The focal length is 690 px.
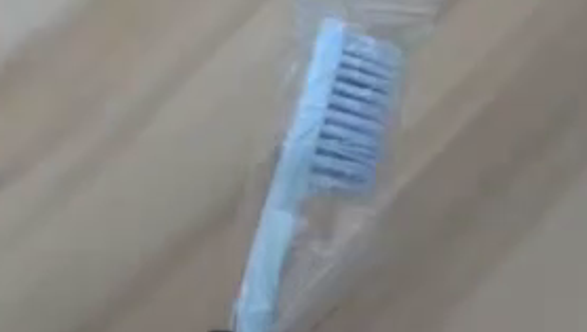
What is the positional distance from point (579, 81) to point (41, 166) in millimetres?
128

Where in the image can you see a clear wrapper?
(311, 155)

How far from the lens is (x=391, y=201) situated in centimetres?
15.8

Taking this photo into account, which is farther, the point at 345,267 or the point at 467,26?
the point at 467,26

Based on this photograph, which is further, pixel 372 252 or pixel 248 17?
pixel 248 17

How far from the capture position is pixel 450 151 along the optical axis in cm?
16.5

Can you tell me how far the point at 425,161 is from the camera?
16.3 cm

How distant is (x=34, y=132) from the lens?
155mm

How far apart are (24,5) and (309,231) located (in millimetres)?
91

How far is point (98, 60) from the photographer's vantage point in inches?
6.47

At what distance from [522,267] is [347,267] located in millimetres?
38

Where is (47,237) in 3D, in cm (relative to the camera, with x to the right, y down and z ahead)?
(-5.4, 1.6, 14.5)

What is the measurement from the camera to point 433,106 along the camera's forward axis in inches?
6.66

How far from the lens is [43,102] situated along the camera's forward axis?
0.518 feet

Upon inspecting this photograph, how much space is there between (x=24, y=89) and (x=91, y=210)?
0.117 feet

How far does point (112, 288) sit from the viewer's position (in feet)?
0.47

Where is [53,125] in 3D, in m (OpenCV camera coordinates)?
(-0.056, -0.010, 0.156)
